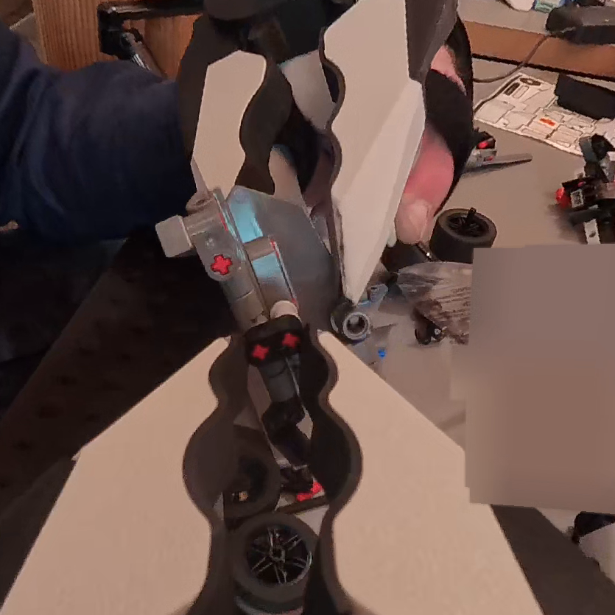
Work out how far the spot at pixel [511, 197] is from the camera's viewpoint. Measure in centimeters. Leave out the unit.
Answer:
53.4
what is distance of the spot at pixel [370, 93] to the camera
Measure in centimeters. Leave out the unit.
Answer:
18.1
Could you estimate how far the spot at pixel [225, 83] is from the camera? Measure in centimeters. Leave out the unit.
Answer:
21.1
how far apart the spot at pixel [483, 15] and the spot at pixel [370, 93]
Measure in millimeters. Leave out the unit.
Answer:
689
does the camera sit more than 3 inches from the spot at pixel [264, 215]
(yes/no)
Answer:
yes
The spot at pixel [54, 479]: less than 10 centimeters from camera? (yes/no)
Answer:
yes
